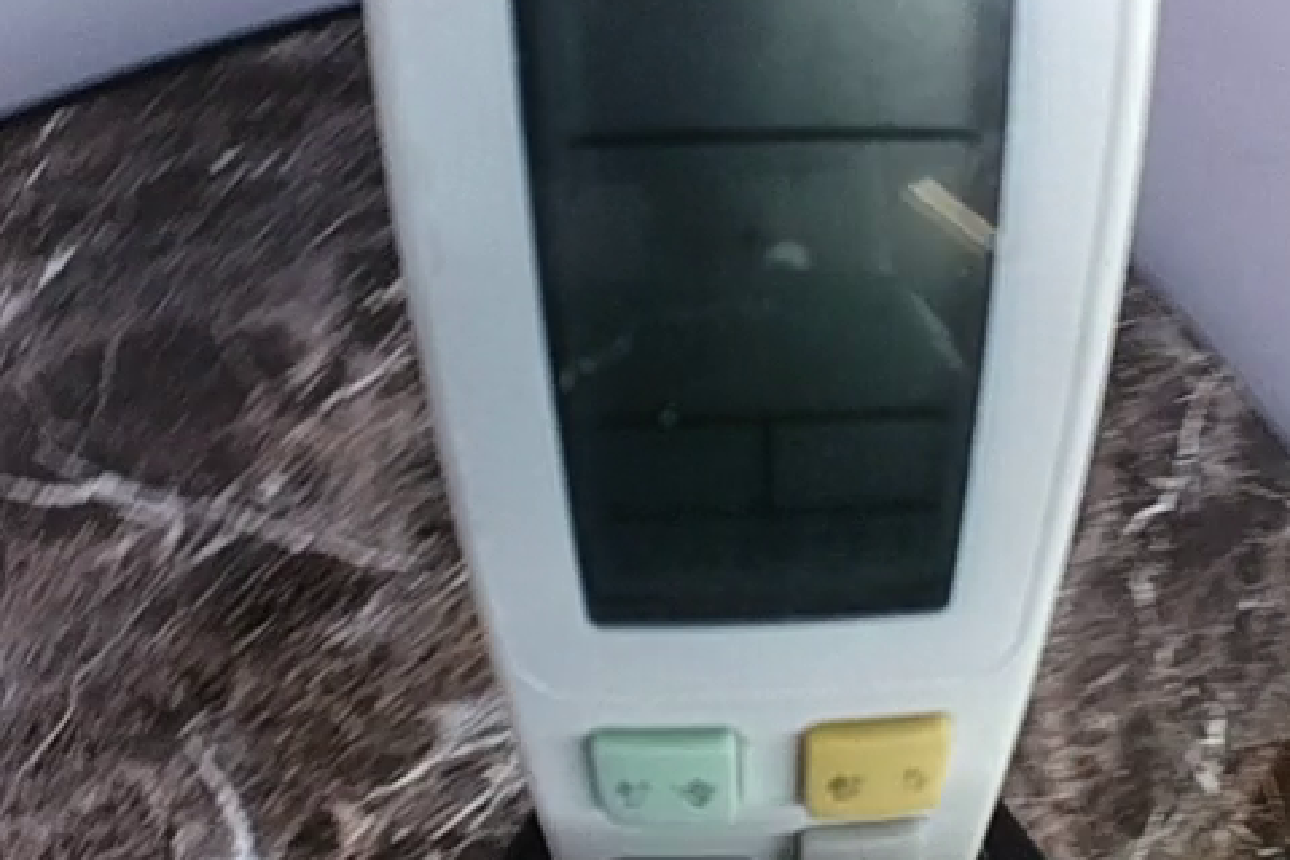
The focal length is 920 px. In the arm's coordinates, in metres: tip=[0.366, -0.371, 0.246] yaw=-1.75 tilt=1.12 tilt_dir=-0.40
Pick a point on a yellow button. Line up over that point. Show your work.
Yellow button: at (872, 769)
Going straight down, the gripper lands at: (767, 812)
Error right in the picture ≈ -0.008 m, ignoring height (the point only appears right of the landing spot because of the viewpoint)
Error up in the picture ≈ -0.001 m
Picture right, in the arm's axes = (cos(yaw), sin(yaw)) = (cos(-1.75), sin(-1.75)) = (-0.178, -0.984)
Picture up, in the arm's axes = (-sin(yaw), cos(yaw)) = (0.984, -0.178)
Move = error right × picture right + error up × picture up = -0.008 × (-0.178, -0.984) + (-0.001) × (0.984, -0.178) = (0.000, 0.008) m
New position = tip + move = (0.366, -0.371) + (0.000, 0.008) = (0.366, -0.363) m
Length of the move = √(0.000² + 0.008²) = 0.008 m
Lined up to begin with (within 0.02 m)? 0.008 < 0.02, so yes
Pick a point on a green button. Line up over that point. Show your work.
Green button: at (651, 775)
Going straight down, the gripper lands at: (767, 812)
Error right in the picture ≈ -0.023 m
Error up in the picture ≈ -0.001 m
Picture right, in the arm's axes = (cos(yaw), sin(yaw)) = (cos(-1.75), sin(-1.75)) = (-0.178, -0.984)
Picture up, in the arm's axes = (-sin(yaw), cos(yaw)) = (0.984, -0.178)
Move = error right × picture right + error up × picture up = -0.023 × (-0.178, -0.984) + (-0.001) × (0.984, -0.178) = (0.003, 0.023) m
New position = tip + move = (0.366, -0.371) + (0.003, 0.023) = (0.369, -0.348) m
Length of the move = √(0.003² + 0.023²) = 0.023 m
Lined up to begin with (within 0.02 m)? 0.023 ≥ 0.02, so no
